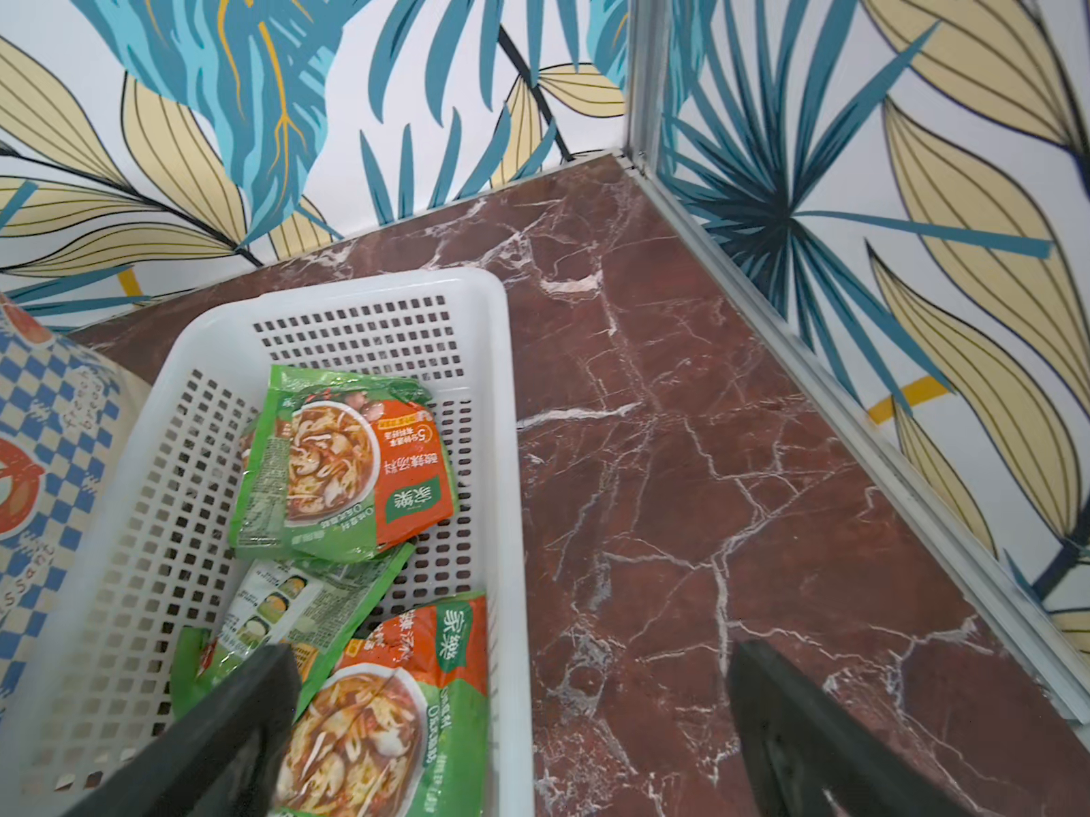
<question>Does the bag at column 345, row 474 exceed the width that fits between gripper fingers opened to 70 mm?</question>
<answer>Yes</answer>
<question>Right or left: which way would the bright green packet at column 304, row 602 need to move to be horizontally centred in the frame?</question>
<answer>right</answer>
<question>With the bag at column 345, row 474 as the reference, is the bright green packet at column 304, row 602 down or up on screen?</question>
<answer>down</answer>
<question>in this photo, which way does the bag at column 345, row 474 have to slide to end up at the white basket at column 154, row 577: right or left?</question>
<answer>left</answer>
